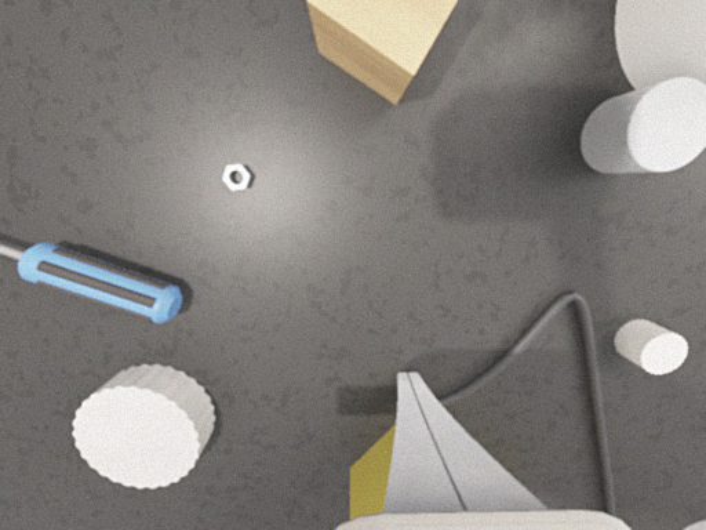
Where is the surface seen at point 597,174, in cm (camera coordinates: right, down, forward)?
(10.7, -4.0, 13.5)

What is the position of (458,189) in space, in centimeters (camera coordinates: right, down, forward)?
(4.7, -3.3, 13.6)

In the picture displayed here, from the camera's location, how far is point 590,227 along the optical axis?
0.463ft

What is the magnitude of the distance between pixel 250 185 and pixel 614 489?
26.4 centimetres

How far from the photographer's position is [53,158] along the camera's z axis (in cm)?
13.2

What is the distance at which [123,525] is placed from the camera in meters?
0.185

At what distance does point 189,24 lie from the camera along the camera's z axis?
11.9cm

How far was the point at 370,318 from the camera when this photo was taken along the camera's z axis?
152 mm

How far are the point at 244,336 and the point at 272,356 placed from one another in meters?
0.017

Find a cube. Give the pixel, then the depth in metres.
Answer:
[378,37], 0.090 metres

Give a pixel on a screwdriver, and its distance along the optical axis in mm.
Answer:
(97, 282), 127 mm

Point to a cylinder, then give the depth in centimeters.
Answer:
(647, 129), 10.9 centimeters

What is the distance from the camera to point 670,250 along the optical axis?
0.474 ft

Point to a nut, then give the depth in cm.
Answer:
[230,173], 13.1 cm

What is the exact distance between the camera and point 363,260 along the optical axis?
144 millimetres

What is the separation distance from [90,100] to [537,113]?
18.5 cm

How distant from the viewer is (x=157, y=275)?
0.145 meters

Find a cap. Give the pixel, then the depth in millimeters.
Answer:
(651, 347), 140 millimeters
